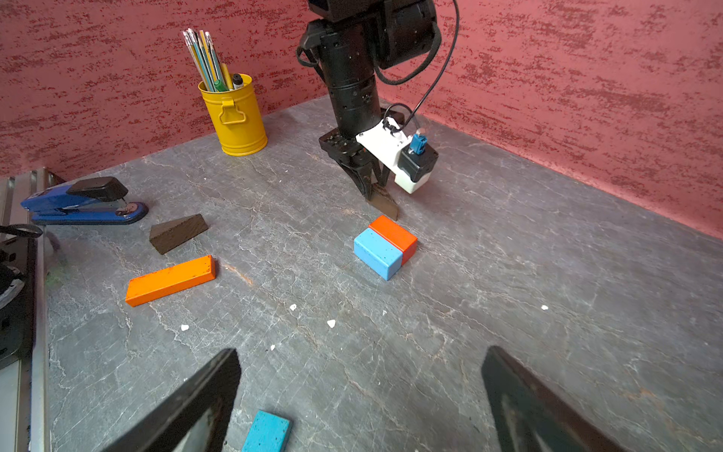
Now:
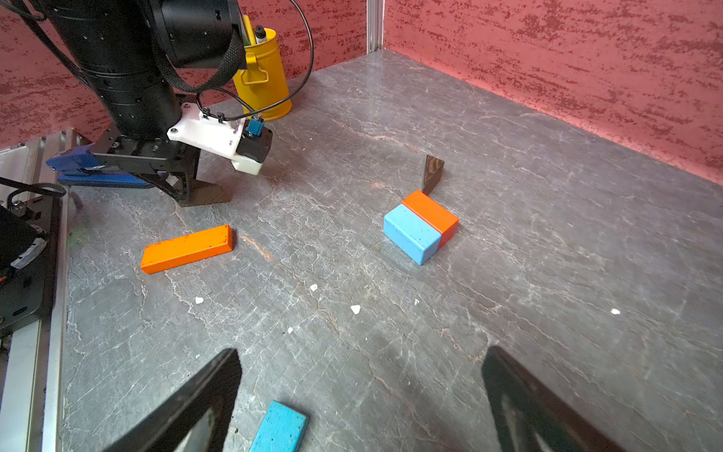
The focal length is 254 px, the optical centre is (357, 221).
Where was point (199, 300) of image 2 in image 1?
[184, 327]
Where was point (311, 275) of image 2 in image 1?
[290, 296]
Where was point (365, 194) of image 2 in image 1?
[337, 220]
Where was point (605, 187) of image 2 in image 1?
[537, 205]
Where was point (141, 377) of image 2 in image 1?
[129, 404]
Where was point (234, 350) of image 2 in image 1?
on the gripper
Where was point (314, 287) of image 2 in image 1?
[293, 307]
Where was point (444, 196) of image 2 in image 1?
[407, 218]
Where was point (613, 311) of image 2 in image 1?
[543, 307]
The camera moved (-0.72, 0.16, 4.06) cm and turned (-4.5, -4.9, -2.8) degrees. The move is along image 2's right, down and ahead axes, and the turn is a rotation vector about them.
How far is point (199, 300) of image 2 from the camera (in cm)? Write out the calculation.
Match in image 1: (184, 327)
Lens distortion: small
With the camera's turn undone = (184, 327) rotated by (4.5, 4.9, 2.8) degrees = (214, 292)
Parallax in x = 214 − 199 = 15 px
Pixels from centre = 214 − 357 = -143 px
Depth = (focal length × move right − pixels from centre × move ahead) / parallax = (254 × (-0.72) − (-143) × 4.06) / 15 = (-182.88 − (-580.58)) / 15 = 397.7 / 15 = 26.5 cm
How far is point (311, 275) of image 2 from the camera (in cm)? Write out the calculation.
Match in image 1: (290, 296)
Lens distortion: small
With the camera's turn undone = (290, 296) rotated by (4.5, 4.9, 2.8) degrees = (311, 271)
Parallax in y = 271 − 275 = -4 px, too small to triangulate
Depth ≈ 27.0 cm
